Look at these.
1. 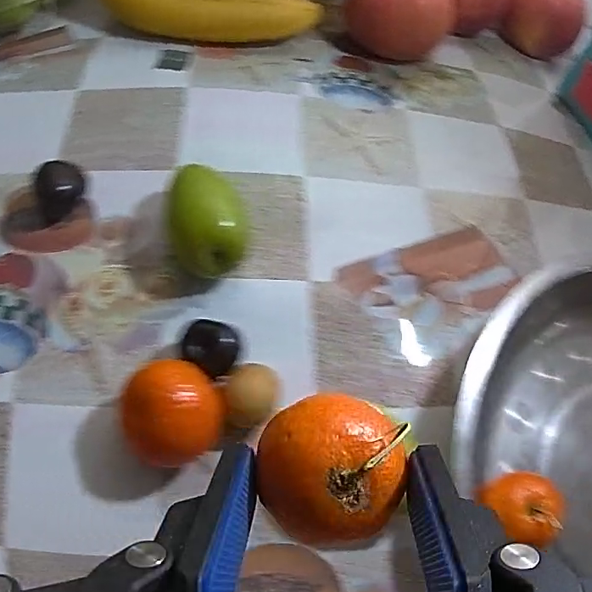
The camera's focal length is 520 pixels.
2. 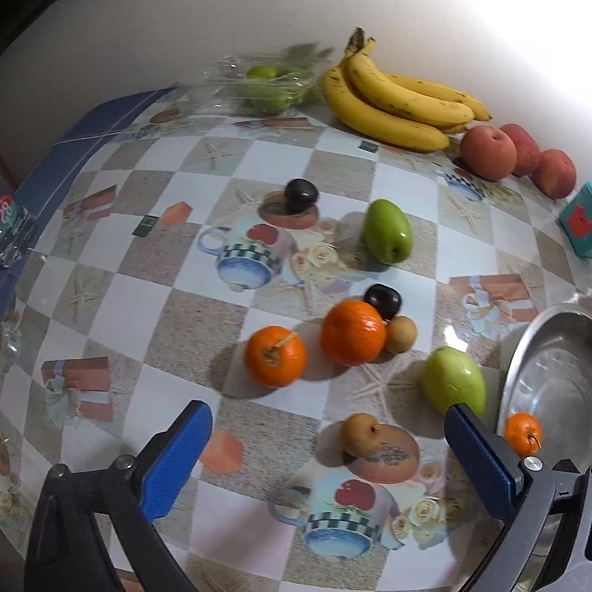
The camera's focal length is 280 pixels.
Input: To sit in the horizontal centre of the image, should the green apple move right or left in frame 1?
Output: Right
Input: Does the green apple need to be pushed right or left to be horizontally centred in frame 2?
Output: Left
